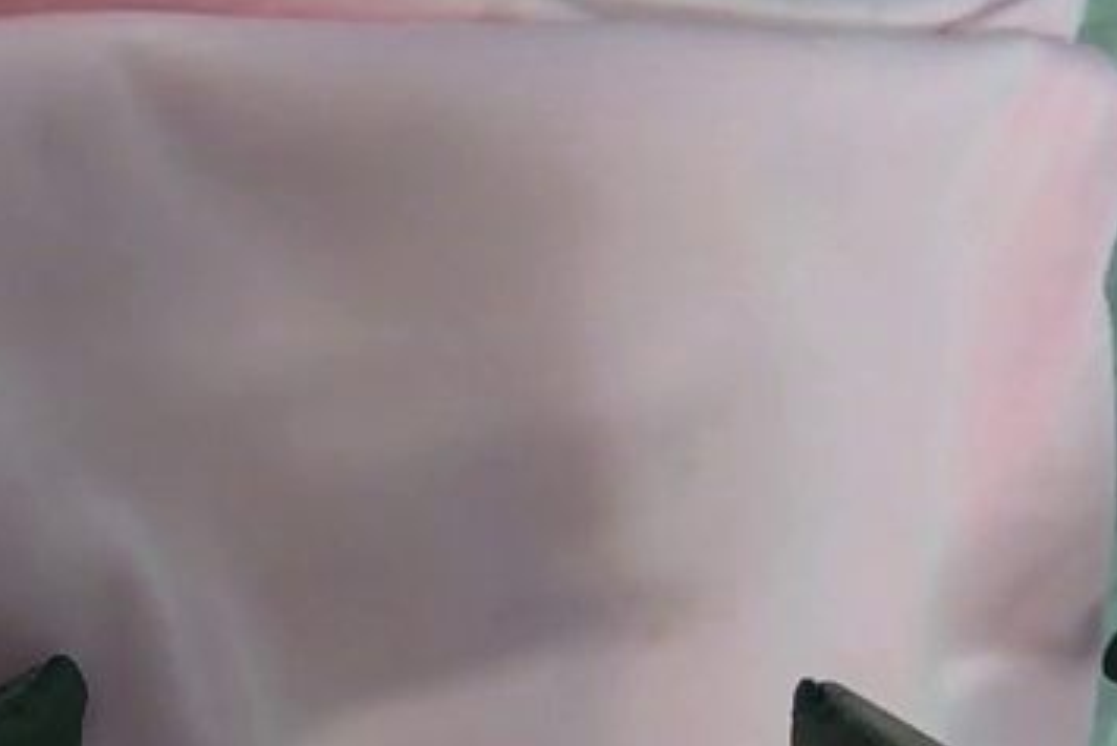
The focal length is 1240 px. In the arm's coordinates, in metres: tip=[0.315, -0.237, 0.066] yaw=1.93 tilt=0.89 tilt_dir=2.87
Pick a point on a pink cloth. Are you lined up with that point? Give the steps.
Pink cloth: pixel (398, 328)
Spot straight below the gripper: (318, 648)
Error right in the image ≈ 0.010 m
Error up in the image ≈ 0.043 m
Image right, in the arm's axes = (cos(yaw), sin(yaw)) = (cos(1.93), sin(1.93)) = (-0.352, 0.936)
Image up, in the arm's axes = (-sin(yaw), cos(yaw)) = (-0.936, -0.352)
Move = error right * image right + error up * image up = 0.010 * (-0.352, 0.936) + 0.043 * (-0.936, -0.352) = (-0.044, -0.006) m
New position = tip + move = (0.315, -0.237) + (-0.044, -0.006) = (0.271, -0.243) m
Distance to move = sqrt((-0.044)^2 + (-0.006)^2) = 0.044 m
Lined up (within 0.02 m)? 0.044 >= 0.02, so no
